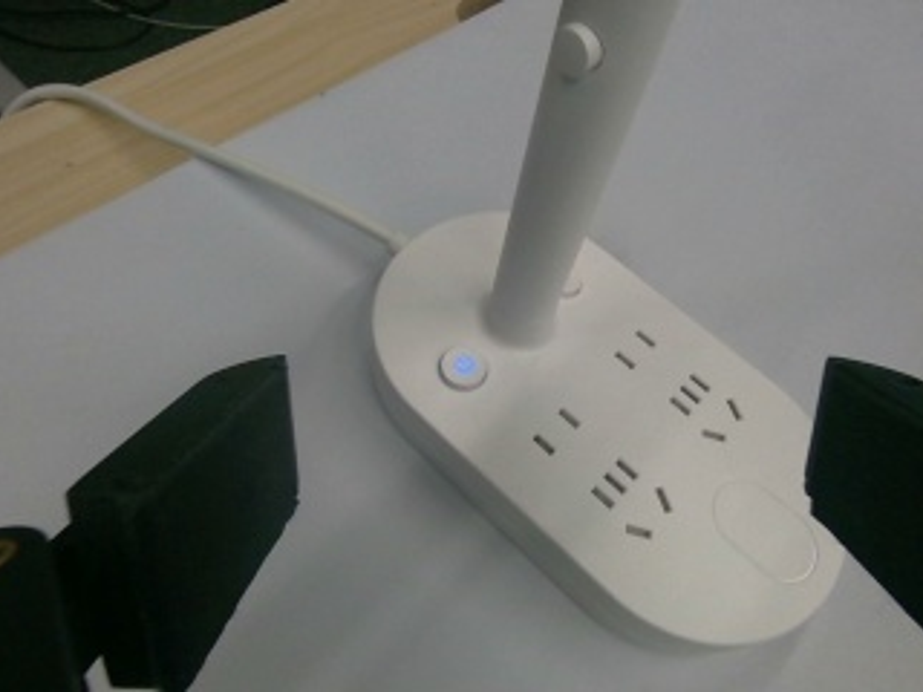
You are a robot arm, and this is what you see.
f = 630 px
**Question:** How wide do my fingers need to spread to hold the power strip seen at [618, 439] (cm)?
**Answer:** 10.0

